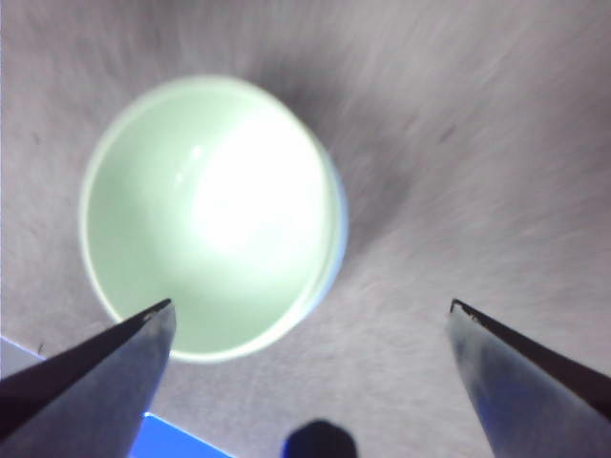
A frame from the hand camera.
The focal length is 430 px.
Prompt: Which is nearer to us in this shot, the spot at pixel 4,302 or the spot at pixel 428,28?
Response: the spot at pixel 428,28

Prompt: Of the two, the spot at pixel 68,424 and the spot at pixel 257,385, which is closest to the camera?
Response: the spot at pixel 68,424

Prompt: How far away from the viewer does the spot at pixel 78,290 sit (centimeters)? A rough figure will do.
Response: approx. 32 centimeters

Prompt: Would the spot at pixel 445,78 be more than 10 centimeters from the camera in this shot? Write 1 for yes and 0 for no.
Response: 1

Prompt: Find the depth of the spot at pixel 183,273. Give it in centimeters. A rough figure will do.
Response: approx. 27 centimeters

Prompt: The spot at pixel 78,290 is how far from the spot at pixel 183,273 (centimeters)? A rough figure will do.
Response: approx. 10 centimeters

